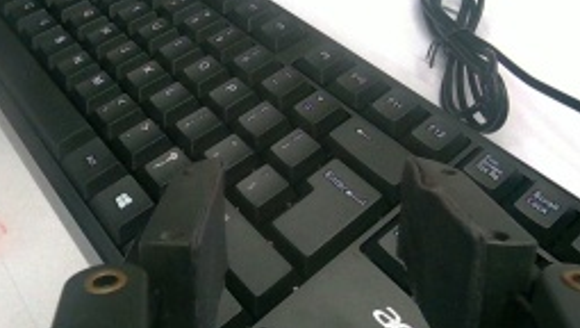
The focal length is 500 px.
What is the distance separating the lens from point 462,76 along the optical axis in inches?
8.70

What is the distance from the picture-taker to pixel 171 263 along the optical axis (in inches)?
2.84

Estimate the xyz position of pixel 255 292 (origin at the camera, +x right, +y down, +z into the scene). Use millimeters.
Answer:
(-10, 37, 141)

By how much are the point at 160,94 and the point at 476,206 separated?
0.467 ft

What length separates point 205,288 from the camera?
79 millimetres

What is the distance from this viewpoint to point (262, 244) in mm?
151

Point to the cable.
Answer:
[469,58]

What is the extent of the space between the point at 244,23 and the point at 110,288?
175 millimetres

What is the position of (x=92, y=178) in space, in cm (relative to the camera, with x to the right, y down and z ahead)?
(-6.9, 0.5, 17.0)

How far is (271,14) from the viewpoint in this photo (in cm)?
22.7

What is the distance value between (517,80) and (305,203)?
0.419 feet

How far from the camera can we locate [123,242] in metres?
0.16

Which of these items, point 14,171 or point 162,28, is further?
point 162,28

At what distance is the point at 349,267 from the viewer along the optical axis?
14.9cm

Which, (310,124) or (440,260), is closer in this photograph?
(440,260)

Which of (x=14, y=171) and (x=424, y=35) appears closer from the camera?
(x=14, y=171)

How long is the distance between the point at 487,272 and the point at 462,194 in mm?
17

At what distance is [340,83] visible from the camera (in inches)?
7.59
